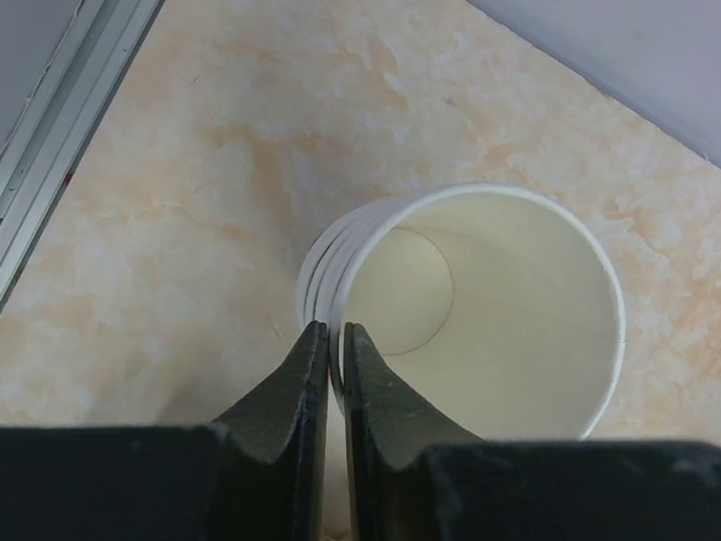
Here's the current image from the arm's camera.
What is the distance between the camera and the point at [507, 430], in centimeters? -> ~17.4 cm
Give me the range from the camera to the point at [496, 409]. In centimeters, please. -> ~18.4 cm
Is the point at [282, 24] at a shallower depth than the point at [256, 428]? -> no
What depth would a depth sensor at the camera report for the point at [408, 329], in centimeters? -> ~23.3 cm
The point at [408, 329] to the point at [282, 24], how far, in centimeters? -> ~20.7 cm
